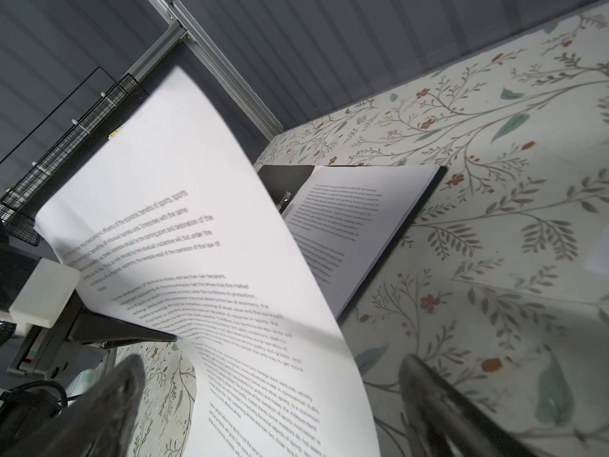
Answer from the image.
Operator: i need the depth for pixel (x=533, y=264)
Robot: 175 mm
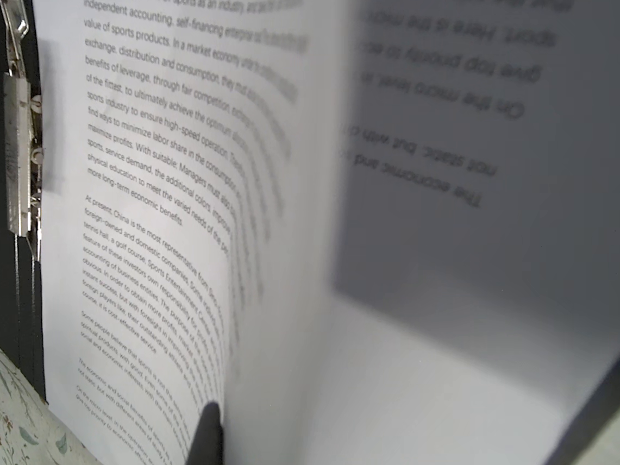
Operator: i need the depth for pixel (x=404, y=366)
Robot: 116 mm
